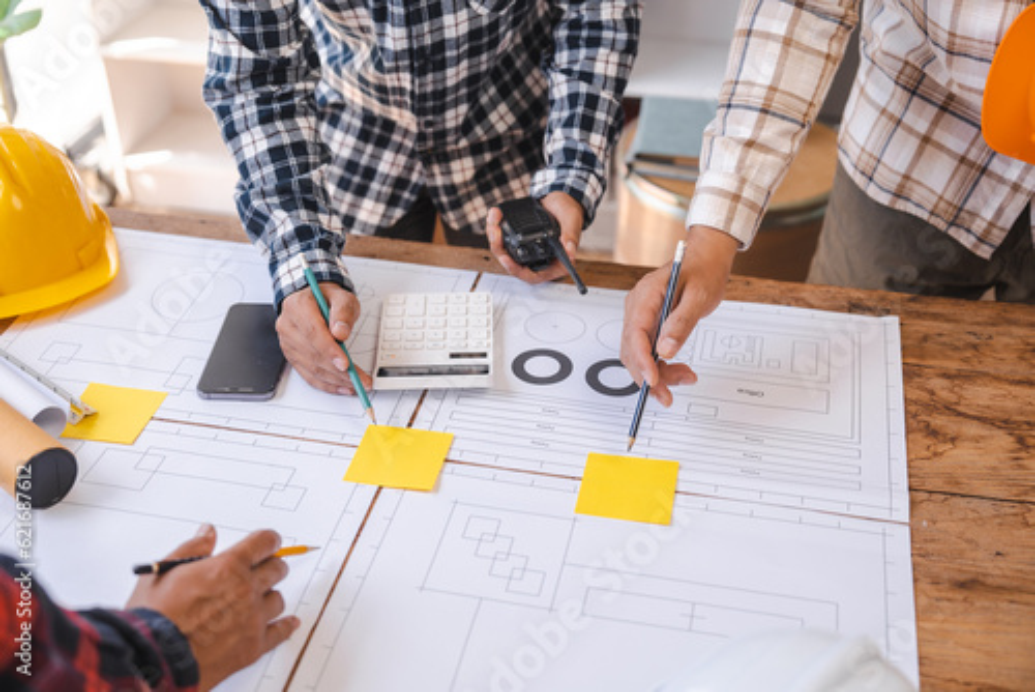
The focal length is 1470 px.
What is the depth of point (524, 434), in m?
1.18
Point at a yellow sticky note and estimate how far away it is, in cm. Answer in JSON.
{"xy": [400, 458], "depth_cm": 115.0}
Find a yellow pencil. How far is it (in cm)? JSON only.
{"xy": [185, 560], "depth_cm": 102.7}
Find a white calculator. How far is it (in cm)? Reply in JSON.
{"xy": [435, 340], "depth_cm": 125.9}
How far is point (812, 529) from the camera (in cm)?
109.4
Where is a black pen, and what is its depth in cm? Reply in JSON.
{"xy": [657, 336], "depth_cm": 121.3}
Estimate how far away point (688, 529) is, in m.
1.09
